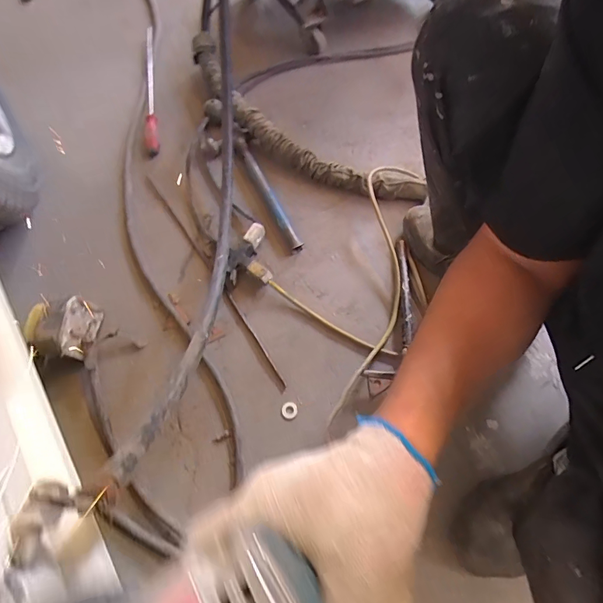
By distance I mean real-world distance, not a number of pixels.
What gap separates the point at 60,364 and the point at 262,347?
29.9 centimetres

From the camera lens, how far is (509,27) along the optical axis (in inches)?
10.87

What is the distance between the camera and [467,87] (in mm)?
305

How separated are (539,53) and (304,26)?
877 mm

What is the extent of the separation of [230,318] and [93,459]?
288 mm

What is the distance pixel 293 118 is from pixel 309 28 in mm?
294

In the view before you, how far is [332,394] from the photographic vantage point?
0.60 meters

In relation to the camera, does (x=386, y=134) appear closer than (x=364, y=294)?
No

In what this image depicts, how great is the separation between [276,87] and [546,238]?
0.90m

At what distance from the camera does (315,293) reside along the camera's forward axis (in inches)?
26.17

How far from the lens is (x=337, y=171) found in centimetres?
74.4

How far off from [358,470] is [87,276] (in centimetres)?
75.0

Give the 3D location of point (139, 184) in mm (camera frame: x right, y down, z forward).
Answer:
(-305, -220, 748)

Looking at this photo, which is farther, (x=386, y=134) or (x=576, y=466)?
(x=386, y=134)

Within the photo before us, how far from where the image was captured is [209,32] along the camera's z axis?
1140 mm

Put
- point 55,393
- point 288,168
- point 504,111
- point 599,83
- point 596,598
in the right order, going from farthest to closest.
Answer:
point 288,168 → point 55,393 → point 504,111 → point 599,83 → point 596,598

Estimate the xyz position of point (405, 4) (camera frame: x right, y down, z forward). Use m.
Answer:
(0.267, -0.768, 1.026)

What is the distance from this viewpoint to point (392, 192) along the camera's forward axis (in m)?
0.73

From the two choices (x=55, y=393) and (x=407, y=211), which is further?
(x=407, y=211)

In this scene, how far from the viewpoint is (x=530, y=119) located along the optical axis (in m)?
0.28

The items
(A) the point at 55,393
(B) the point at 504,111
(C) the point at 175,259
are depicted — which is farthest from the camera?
(C) the point at 175,259

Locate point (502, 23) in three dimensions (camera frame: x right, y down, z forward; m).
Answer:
(0.140, -0.194, 0.277)

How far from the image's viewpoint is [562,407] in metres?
0.57
